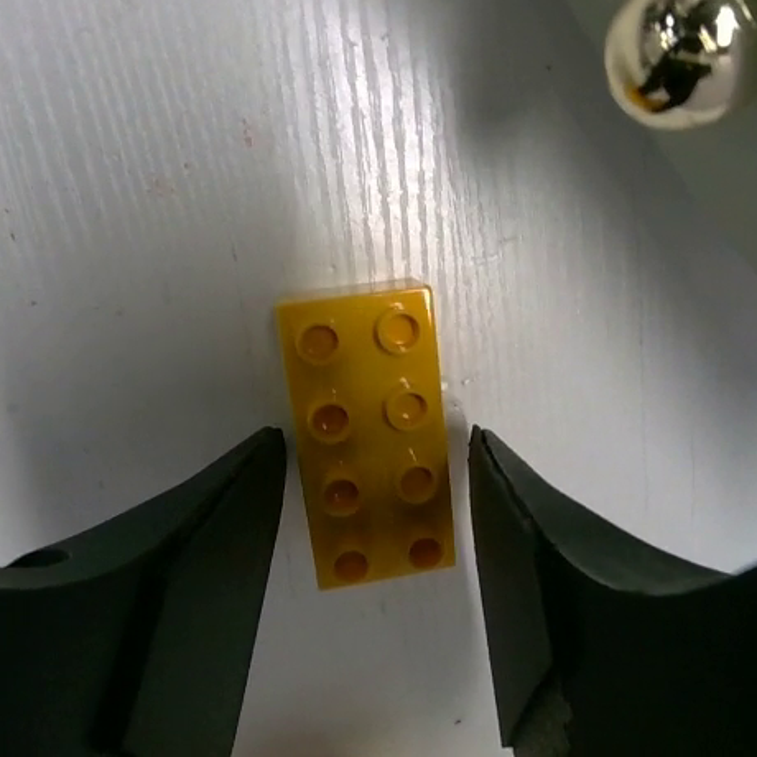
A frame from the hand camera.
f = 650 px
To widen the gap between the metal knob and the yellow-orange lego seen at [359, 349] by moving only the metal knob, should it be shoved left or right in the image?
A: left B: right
B
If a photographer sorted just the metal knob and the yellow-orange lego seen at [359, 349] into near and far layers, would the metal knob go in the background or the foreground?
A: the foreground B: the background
A
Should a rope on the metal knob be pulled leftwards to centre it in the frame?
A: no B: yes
B
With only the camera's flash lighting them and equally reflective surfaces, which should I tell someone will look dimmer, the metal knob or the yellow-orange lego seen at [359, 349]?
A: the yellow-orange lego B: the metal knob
A
